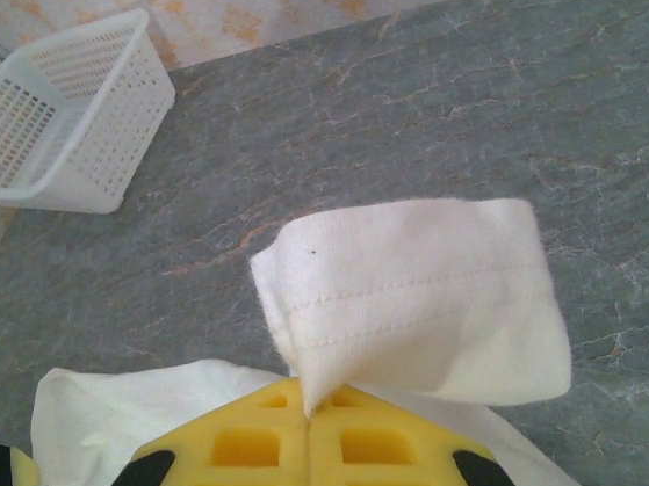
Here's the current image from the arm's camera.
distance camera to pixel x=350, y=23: 20 in
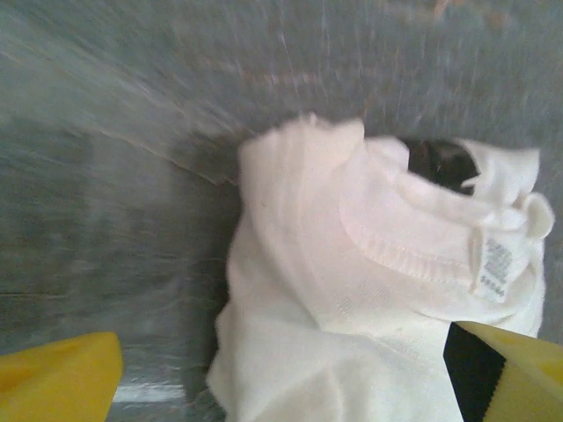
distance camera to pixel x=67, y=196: 4 in
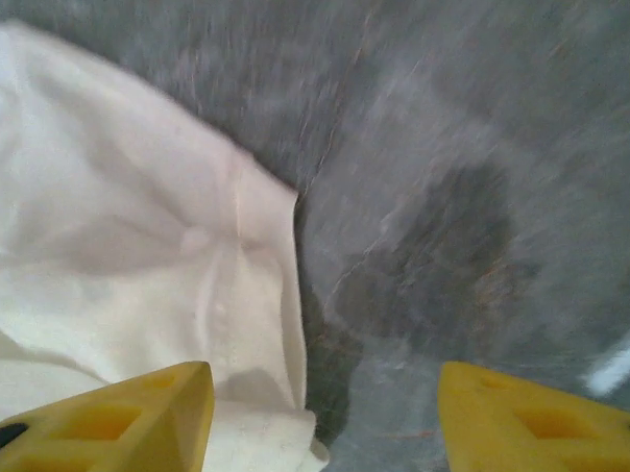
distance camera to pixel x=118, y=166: 7 in
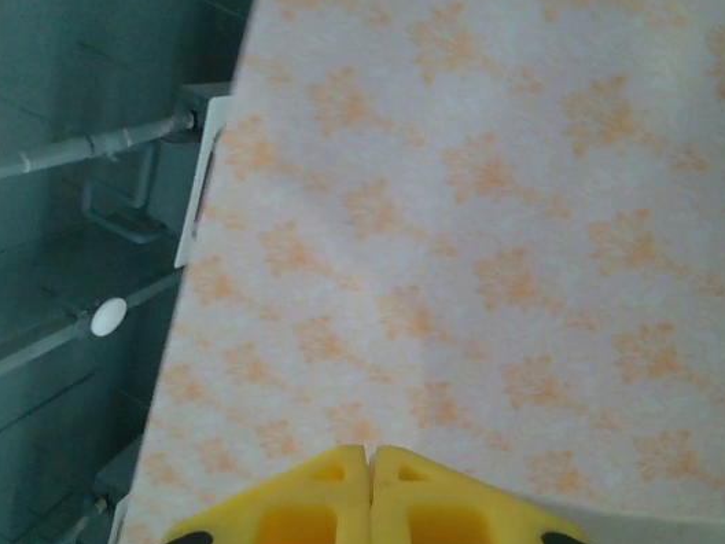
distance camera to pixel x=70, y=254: 121 in
